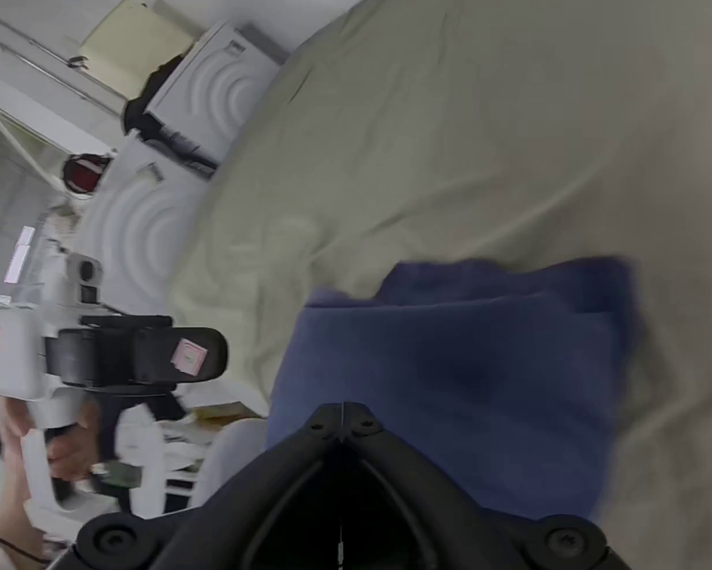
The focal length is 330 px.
A straight line from the surface at (x=142, y=196) to the surface at (x=416, y=288) would be 107.1 centimetres long.
Of the surface at (x=276, y=57) and the surface at (x=584, y=27), the lower depth value goes to the surface at (x=584, y=27).
The range from the camera to the surface at (x=142, y=196) is 92.9 centimetres.
The photo places the surface at (x=122, y=477) at a depth of 62.0 centimetres.
The depth of the surface at (x=416, y=288) is 24.2 centimetres.
